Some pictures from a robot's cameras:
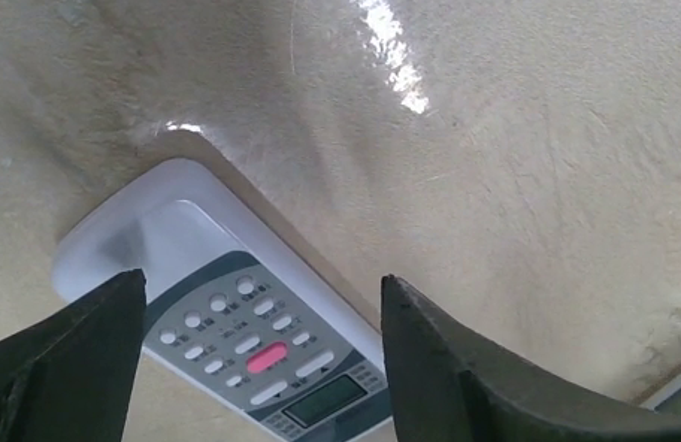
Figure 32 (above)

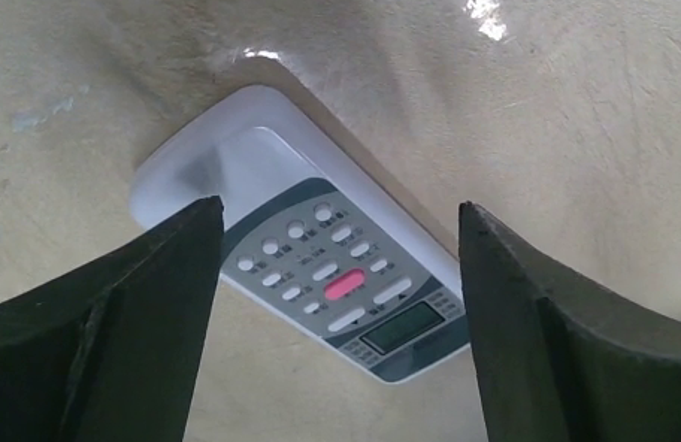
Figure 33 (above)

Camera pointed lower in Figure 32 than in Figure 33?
no
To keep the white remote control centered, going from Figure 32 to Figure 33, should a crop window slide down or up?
up
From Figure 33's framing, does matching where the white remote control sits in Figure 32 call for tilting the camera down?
no
